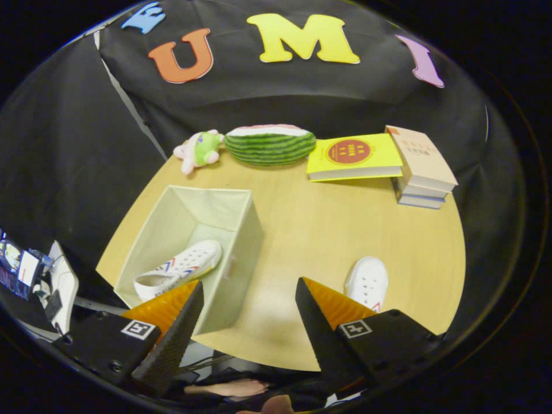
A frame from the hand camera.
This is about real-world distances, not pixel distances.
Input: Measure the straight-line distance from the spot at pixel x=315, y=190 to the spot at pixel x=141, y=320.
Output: Approx. 510 mm
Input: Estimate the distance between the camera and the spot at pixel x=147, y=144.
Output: Approx. 962 mm
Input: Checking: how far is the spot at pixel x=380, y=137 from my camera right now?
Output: Approx. 498 mm
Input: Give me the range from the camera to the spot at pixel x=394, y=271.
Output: Approx. 339 mm
